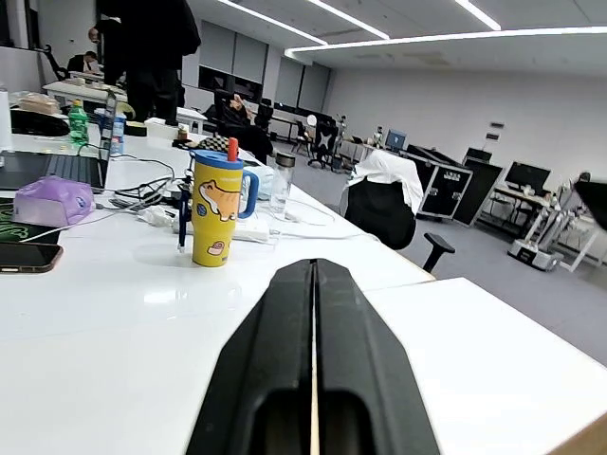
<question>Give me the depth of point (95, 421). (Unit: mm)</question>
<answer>~269 mm</answer>
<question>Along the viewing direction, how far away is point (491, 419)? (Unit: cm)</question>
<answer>~38.6 cm</answer>
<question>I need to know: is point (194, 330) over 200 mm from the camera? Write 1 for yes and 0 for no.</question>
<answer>1</answer>
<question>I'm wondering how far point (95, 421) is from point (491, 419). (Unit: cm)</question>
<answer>~46.7 cm</answer>
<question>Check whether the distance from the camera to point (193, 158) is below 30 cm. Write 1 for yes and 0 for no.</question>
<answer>0</answer>
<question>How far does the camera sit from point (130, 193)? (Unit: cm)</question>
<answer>~75.6 cm</answer>
